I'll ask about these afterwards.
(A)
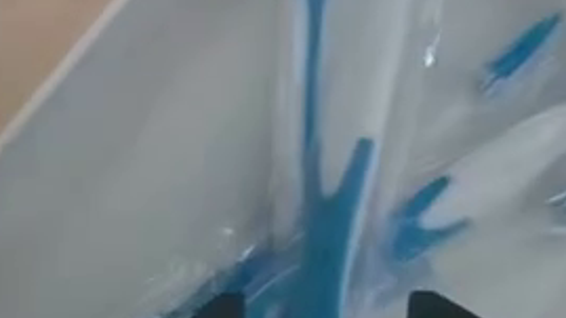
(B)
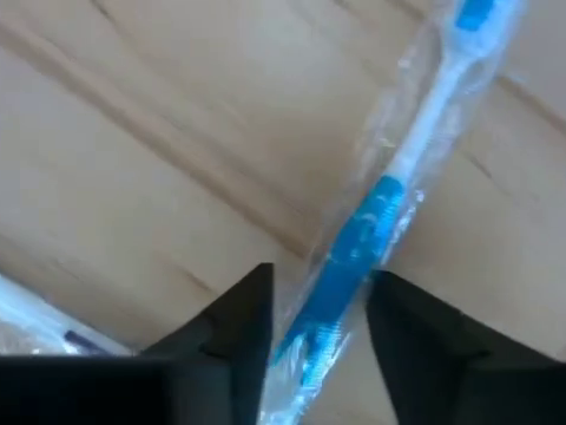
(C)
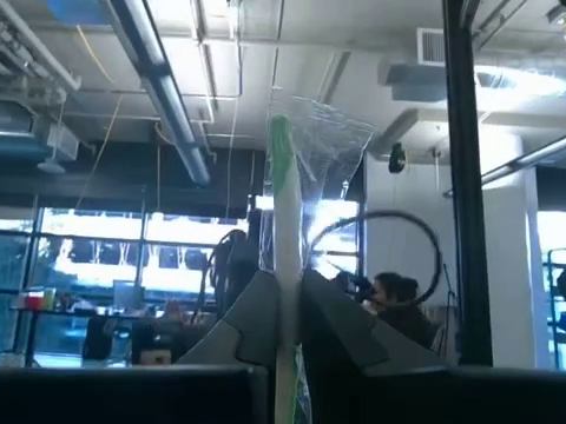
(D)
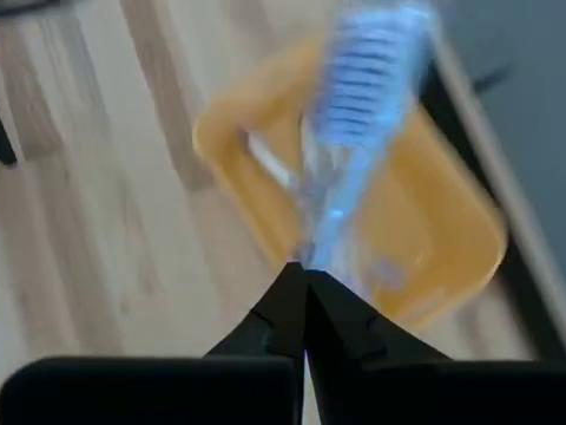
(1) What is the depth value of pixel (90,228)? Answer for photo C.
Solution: Roughly 4442 mm.
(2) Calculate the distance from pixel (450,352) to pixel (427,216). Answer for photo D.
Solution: It's about 114 mm.
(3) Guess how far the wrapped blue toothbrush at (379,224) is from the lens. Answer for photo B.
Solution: Around 92 mm.
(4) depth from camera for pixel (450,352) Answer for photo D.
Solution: About 319 mm from the camera.
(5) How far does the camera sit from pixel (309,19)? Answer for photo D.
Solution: 361 mm from the camera.
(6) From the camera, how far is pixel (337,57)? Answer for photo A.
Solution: Maybe 159 mm.
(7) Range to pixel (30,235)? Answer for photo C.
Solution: Looks like 4352 mm.
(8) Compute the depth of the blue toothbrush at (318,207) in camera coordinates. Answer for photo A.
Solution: It's about 147 mm away.
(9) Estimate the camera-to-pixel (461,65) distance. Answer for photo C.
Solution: Estimated at 673 mm.
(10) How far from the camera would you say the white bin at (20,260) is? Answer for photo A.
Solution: Depth: 144 mm.
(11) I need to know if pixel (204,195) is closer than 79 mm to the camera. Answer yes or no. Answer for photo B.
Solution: No
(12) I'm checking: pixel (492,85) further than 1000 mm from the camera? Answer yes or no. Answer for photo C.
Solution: Yes
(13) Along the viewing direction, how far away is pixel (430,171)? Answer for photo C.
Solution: About 4702 mm from the camera.
